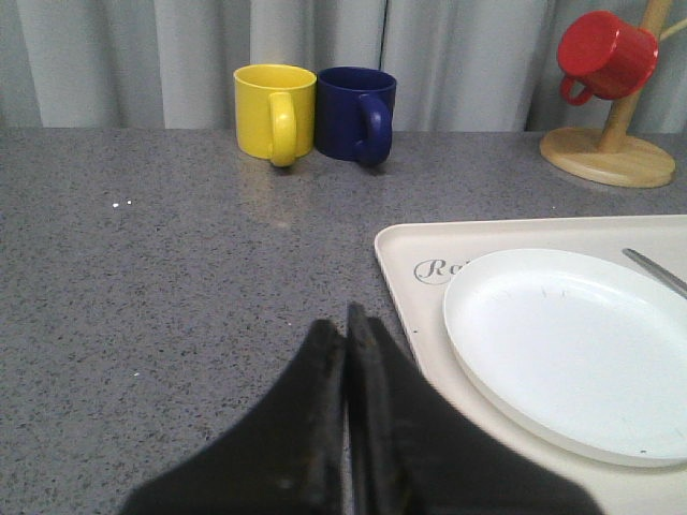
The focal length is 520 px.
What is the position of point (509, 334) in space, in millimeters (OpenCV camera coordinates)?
(112, 68, 359)

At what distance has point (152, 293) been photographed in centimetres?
37.4

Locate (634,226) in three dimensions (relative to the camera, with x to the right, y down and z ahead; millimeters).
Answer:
(269, -6, 491)

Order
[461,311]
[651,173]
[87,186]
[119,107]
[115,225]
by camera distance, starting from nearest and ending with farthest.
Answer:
[461,311] < [115,225] < [87,186] < [651,173] < [119,107]

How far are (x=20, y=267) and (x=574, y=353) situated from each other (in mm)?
394

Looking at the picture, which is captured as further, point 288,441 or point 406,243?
point 406,243

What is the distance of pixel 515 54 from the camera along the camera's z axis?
63.3cm

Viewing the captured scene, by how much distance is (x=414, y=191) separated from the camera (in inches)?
20.96

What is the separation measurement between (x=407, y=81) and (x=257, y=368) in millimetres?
430

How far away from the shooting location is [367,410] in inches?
3.48

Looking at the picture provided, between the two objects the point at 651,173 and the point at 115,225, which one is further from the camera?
the point at 651,173

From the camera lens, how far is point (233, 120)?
656 millimetres

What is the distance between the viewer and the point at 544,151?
622 millimetres

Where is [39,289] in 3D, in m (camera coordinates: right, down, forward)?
(-0.213, 0.039, 0.370)

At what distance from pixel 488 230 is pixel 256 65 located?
31.9cm

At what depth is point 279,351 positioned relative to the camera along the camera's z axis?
335mm

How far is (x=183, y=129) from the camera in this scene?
628mm

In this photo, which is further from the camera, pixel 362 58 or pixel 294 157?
pixel 362 58

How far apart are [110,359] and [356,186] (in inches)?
11.51

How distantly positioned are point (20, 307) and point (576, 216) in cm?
47.2

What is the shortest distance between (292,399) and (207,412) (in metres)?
0.232

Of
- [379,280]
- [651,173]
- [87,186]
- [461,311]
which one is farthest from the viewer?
[651,173]

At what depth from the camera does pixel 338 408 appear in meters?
0.093
